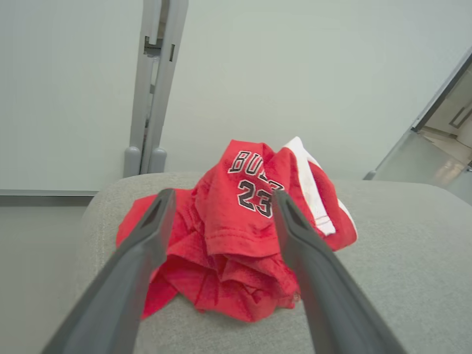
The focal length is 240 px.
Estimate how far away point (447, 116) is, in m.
3.308
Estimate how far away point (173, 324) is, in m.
0.225
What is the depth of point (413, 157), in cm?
252.2
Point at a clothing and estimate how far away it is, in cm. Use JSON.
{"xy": [224, 268], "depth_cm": 22.6}
